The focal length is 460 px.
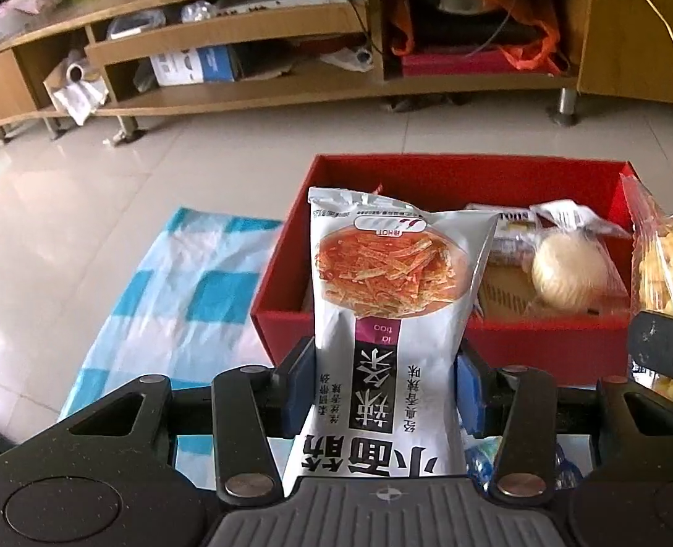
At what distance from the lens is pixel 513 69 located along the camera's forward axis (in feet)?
2.628

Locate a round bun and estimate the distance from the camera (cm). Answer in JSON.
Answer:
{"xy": [569, 271], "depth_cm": 29.5}

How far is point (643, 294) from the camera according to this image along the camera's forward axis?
0.426ft

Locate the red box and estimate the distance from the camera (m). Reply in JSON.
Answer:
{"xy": [550, 341], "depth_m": 0.243}

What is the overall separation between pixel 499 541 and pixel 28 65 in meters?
1.555

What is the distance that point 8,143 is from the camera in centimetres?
139.8

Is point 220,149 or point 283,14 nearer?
point 283,14

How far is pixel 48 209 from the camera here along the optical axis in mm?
1028

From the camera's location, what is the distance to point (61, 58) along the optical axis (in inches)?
45.64

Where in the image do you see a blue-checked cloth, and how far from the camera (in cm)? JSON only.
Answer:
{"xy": [186, 295], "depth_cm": 38.9}

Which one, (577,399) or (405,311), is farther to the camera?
(405,311)

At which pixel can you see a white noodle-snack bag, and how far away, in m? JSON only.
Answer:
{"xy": [390, 313], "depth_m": 0.140}

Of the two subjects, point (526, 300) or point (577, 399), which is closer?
point (577, 399)

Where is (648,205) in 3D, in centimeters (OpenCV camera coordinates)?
(10.9, -2.3, 13.4)

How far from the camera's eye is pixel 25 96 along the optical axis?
1136 millimetres

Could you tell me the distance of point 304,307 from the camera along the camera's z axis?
33.6 centimetres

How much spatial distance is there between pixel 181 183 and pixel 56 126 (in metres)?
0.716

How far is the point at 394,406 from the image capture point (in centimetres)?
13.3

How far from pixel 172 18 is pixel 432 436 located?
1028 millimetres

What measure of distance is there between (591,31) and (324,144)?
0.595m

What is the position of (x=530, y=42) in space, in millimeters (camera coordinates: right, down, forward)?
(373, -452, 769)
